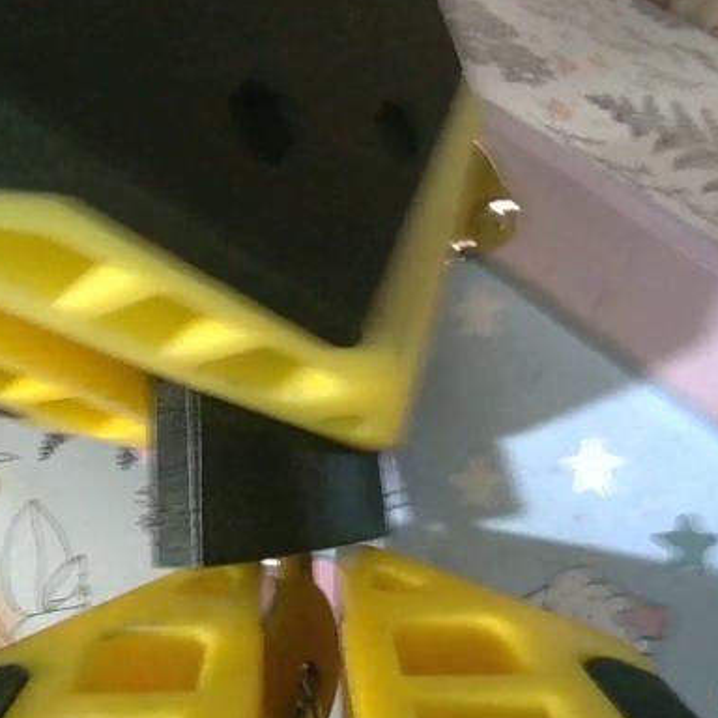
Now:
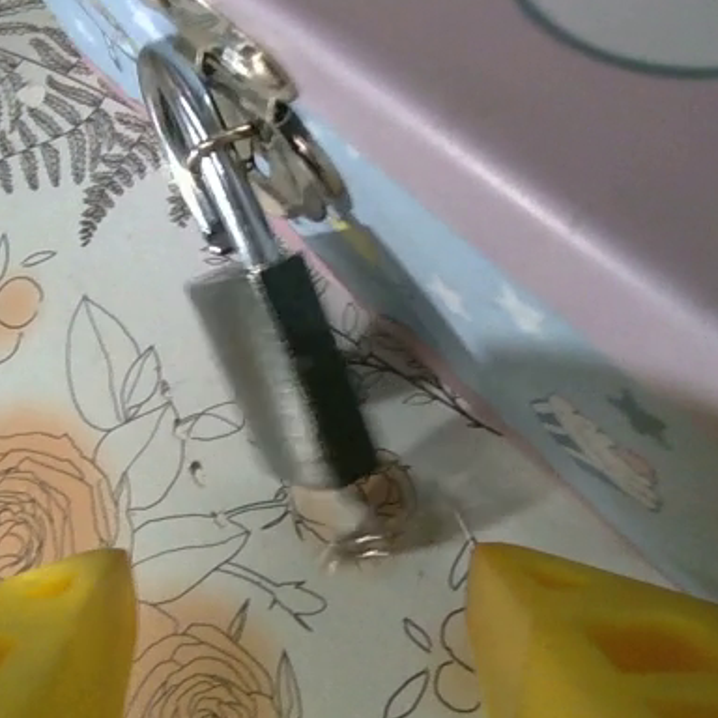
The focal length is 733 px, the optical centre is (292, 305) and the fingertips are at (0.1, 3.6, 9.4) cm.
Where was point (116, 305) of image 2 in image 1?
[58, 515]
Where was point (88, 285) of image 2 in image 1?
[38, 492]
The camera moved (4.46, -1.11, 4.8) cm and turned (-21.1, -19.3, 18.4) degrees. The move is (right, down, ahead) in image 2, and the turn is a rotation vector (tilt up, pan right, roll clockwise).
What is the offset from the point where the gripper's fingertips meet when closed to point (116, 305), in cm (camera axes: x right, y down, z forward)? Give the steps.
Match in image 1: (58, 515)
Lens distortion: small
With the camera's turn undone = (58, 515) rotated by (21.1, 19.3, -18.4) degrees = (345, 258)
Parallax in x = 345 - 116 = 229 px
Pixels from centre = 345 - 292 = 53 px
Depth = (focal length · move right - pixels from centre · move ahead) / parallax = (733 · 4.46 - 53 · 4.8) / 229 = (3269.18 - 254.4) / 229 = 3014.78 / 229 = 13.2 cm
Right of the camera = (x - centre x) · depth / focal length = (116 - 292) · 13.2 / 733 = -3.2 cm
Down from the camera = (y - centre y) · depth / focal length = (305 - 305) · 13.2 / 733 = 0.0 cm
From the fingertips = (right, down, depth) - fingertips = (-3.2, 0.0, 13.2) - (0.1, 3.6, 9.4) = (-3.3, -3.6, 3.8) cm
Would the fingertips close on that exact spot? no
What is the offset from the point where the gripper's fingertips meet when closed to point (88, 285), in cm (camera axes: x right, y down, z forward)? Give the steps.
Match in image 1: (38, 492)
Lens distortion: small
With the camera's turn undone = (38, 492) rotated by (21.1, 19.3, -18.4) degrees = (321, 244)
Parallax in x = 321 - 88 = 233 px
Pixels from centre = 321 - 292 = 29 px
Depth = (focal length · move right - pixels from centre · move ahead) / parallax = (733 · 4.46 - 29 · 4.8) / 233 = (3269.18 - 139.2) / 233 = 3129.98 / 233 = 13.4 cm
Right of the camera = (x - centre x) · depth / focal length = (88 - 292) · 13.4 / 733 = -3.7 cm
Down from the camera = (y - centre y) · depth / focal length = (285 - 305) · 13.4 / 733 = -0.4 cm
From the fingertips = (right, down, depth) - fingertips = (-3.7, -0.4, 13.4) - (0.1, 3.6, 9.4) = (-3.8, -4.0, 4.0) cm
Would the fingertips close on that exact spot? no
